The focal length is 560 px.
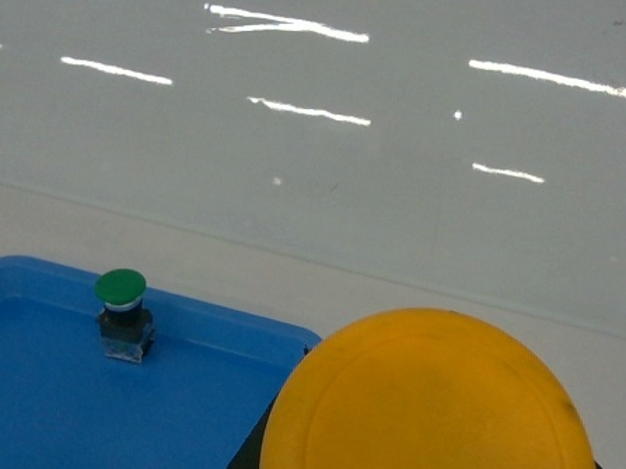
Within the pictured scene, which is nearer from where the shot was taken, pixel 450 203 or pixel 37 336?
pixel 37 336

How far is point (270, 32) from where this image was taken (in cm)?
58.5

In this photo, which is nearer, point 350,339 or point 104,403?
point 350,339

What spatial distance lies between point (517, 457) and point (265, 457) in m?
0.030

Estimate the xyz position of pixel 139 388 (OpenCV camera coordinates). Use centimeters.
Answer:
(-13.9, 12.4, 45.2)

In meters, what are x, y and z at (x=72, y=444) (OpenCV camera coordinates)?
(-0.175, 0.153, 0.410)

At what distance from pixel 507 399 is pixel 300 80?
1.816ft

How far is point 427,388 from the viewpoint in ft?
0.227

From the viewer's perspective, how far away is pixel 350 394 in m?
0.069

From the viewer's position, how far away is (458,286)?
23.72 inches

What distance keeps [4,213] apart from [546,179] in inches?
22.89

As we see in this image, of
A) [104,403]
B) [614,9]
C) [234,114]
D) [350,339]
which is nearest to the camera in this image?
[350,339]

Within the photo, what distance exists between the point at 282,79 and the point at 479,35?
0.204 meters

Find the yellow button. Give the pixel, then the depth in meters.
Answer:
(427, 450), 0.066 meters

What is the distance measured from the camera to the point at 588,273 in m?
0.575

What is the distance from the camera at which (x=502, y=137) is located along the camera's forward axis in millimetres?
563

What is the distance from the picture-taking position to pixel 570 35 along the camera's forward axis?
53.2 centimetres

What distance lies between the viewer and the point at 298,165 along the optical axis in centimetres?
61.0
